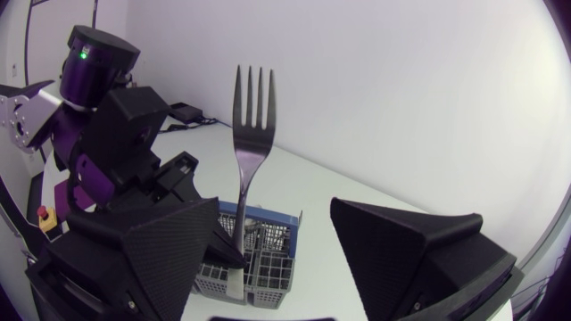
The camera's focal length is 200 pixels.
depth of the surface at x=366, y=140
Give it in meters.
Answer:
Maybe 0.663 meters.
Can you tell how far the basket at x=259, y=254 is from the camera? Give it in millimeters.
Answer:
The basket at x=259, y=254 sits about 298 millimeters away.
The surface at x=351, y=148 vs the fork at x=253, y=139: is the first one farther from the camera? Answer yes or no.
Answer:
Yes
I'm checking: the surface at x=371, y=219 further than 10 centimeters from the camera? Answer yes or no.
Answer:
No
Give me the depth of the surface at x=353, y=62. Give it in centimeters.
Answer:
59.1 centimeters.
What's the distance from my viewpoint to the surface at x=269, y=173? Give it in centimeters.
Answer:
Around 71.4 centimeters.
